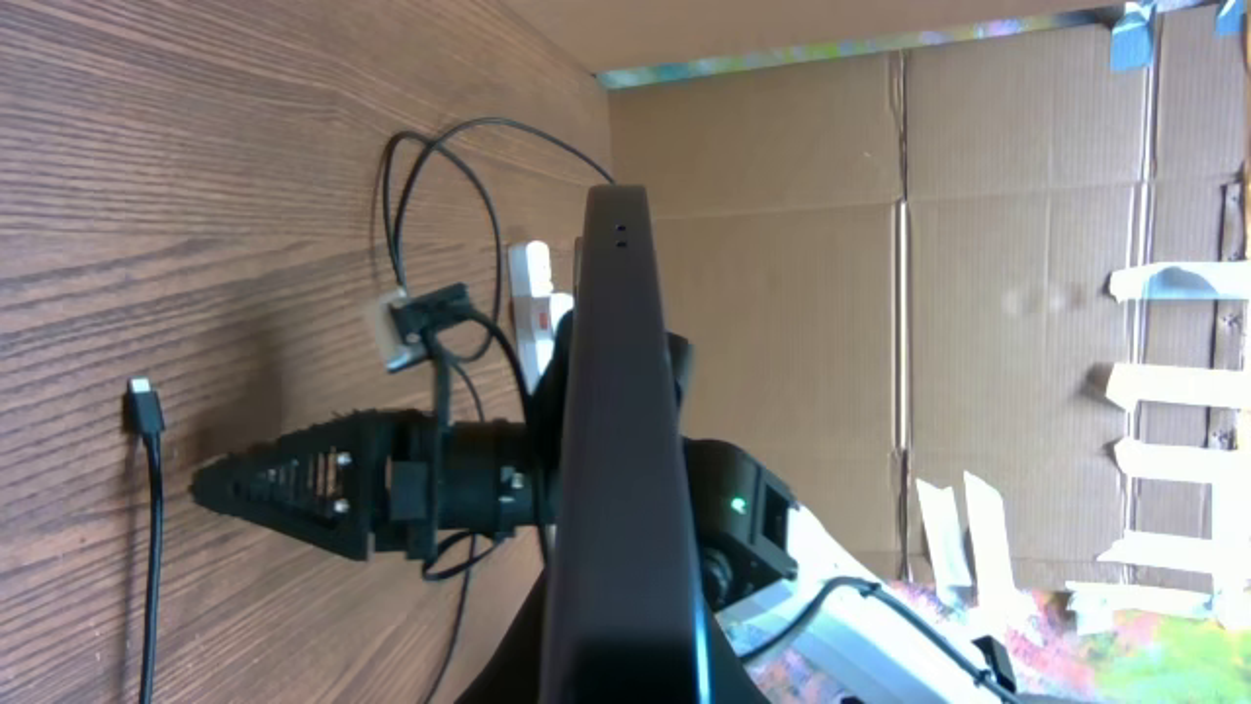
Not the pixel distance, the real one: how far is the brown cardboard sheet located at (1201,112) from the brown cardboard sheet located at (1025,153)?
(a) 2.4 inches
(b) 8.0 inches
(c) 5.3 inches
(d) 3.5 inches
(b) 8.0 inches
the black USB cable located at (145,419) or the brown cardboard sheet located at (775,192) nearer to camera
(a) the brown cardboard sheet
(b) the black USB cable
(b) the black USB cable
